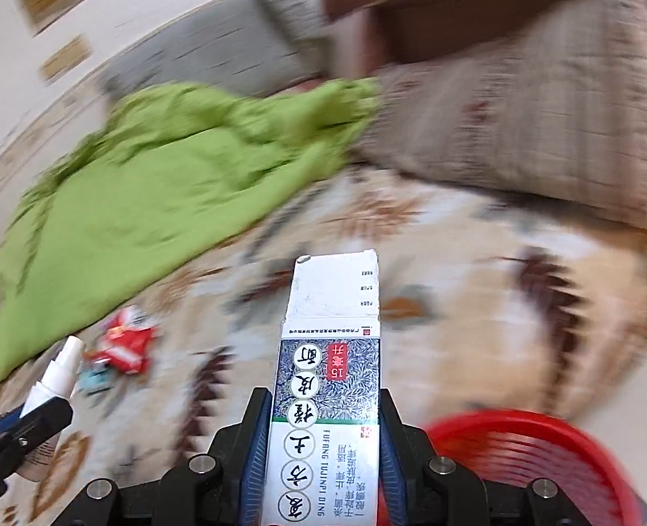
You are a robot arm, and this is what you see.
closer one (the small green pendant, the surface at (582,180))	small green pendant not found
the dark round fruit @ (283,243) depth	not visible
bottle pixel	(58,376)
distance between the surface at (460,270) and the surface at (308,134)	19 inches
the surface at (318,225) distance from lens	22 inches
